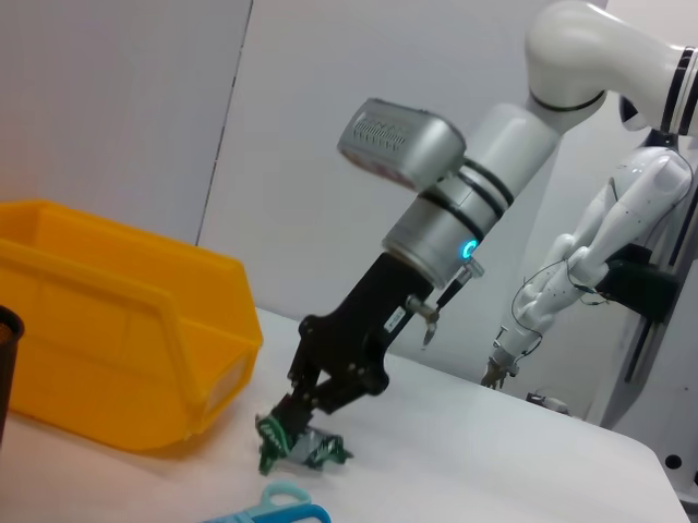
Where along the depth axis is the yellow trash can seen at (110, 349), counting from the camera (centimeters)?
Around 43.2 centimeters.
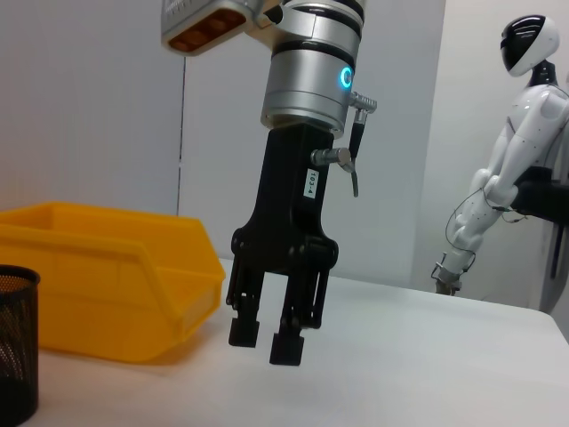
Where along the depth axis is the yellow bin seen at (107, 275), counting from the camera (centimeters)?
Around 49.0 centimeters.
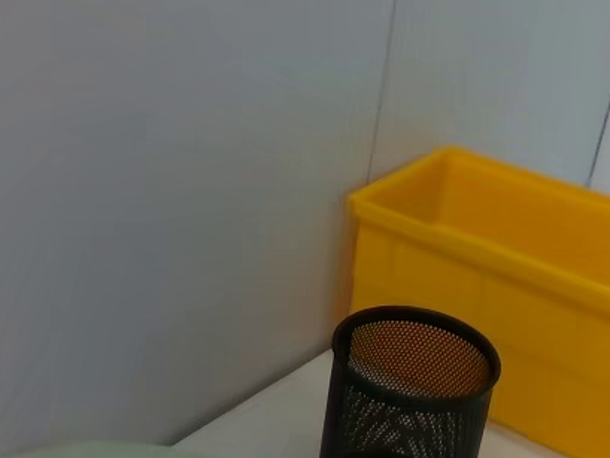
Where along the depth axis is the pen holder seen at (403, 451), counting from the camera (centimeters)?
Around 42.4 centimeters.
